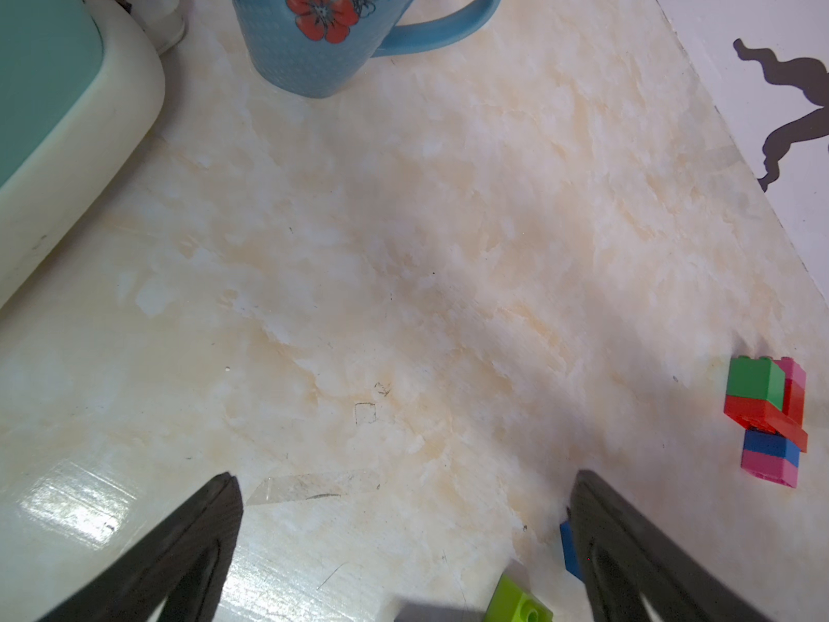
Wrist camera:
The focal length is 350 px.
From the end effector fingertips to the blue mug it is 15.7 centimeters.
